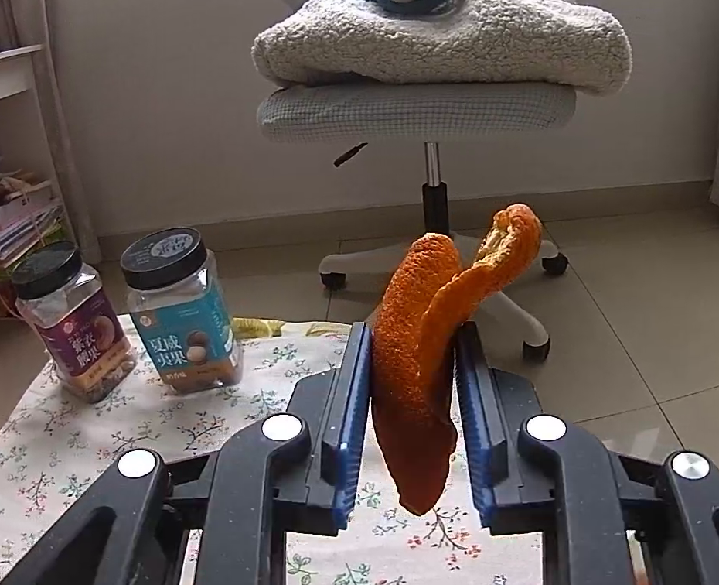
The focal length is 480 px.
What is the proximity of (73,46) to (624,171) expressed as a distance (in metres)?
1.711

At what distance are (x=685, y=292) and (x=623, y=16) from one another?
0.771 meters

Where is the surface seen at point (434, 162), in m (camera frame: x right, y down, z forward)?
(0.141, -0.247, 0.877)

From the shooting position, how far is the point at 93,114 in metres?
1.205

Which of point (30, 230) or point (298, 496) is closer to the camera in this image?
point (298, 496)

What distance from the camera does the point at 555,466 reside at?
70mm

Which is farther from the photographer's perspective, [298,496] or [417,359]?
[417,359]

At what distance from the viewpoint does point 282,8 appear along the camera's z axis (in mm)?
1065

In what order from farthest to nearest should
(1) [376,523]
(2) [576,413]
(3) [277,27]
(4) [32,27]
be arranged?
(4) [32,27] → (2) [576,413] → (3) [277,27] → (1) [376,523]

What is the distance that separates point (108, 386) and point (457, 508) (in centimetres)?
41.2

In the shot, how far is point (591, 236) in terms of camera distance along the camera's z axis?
47.21 inches

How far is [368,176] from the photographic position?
1305 mm

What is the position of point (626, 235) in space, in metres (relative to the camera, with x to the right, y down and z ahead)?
(0.736, -0.140, 1.169)

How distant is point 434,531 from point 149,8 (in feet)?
4.444

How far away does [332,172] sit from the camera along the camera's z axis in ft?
4.271

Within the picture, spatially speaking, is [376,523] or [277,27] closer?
[376,523]

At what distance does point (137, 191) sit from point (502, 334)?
1.128m

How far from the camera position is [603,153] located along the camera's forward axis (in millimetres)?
1215

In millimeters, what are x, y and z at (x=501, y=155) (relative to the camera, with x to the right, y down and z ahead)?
(394, -377, 1249)

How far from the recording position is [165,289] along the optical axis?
1.431ft

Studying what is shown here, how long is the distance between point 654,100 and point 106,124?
163.7 cm

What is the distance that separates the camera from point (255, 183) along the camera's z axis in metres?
1.326

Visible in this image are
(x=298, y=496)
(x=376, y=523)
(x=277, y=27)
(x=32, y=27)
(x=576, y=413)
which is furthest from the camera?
(x=32, y=27)
